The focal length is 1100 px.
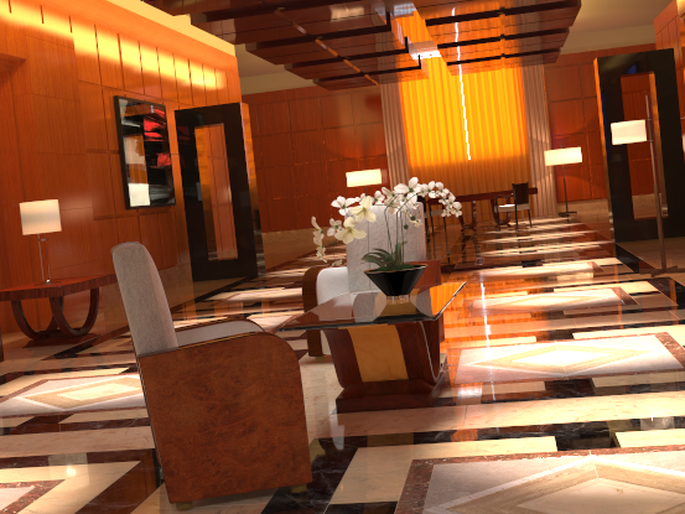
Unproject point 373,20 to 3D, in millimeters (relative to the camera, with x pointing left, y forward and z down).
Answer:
(-407, 14472, -3130)

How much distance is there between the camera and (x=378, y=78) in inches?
878

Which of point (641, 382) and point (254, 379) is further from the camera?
point (641, 382)

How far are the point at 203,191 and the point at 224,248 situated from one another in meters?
2.76

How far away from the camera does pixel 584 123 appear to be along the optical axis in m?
26.1

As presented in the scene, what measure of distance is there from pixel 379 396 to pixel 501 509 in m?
1.81

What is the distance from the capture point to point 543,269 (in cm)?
1208

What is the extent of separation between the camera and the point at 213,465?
3.89 m

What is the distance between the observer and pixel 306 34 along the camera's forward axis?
15668 millimetres

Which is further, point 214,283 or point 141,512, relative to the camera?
point 214,283

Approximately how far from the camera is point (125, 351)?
8628mm

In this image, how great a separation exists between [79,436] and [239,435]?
181 centimetres

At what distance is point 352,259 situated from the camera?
733 centimetres

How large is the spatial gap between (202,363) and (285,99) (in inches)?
932

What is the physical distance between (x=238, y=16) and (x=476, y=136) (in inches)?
553

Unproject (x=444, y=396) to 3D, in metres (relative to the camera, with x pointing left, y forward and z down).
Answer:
(-0.50, 5.54, 0.70)

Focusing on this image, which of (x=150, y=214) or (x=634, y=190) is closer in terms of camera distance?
(x=150, y=214)

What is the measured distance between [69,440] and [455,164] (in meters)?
21.8

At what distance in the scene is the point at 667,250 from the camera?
1284 cm

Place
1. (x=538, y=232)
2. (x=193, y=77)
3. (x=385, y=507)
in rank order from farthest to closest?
(x=538, y=232)
(x=193, y=77)
(x=385, y=507)

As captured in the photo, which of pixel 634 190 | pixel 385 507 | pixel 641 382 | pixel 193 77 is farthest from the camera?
pixel 634 190

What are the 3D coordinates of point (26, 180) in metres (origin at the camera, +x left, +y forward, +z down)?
(3.20, 10.96, -0.78)

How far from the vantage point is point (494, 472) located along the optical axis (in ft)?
13.3
